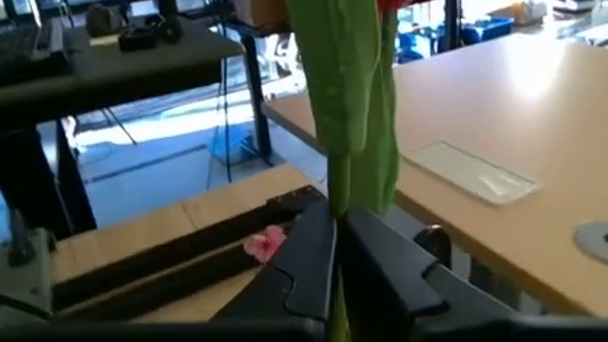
Pixel x=120, y=235 vs pixel x=485, y=134: is the first one nearer the camera? Reply YES or NO. YES
Which lies at the greater depth: pixel x=517, y=252 or pixel x=563, y=50? pixel x=563, y=50
What's the 3D distance pixel x=573, y=61 to pixel x=93, y=182? (Unit: inches) 90.8 in
How far off is pixel x=242, y=127 from whoever took this picture? (Unit: inches) 115.8 in
distance from camera to pixel x=93, y=182? (Unit: inches) 99.5 in
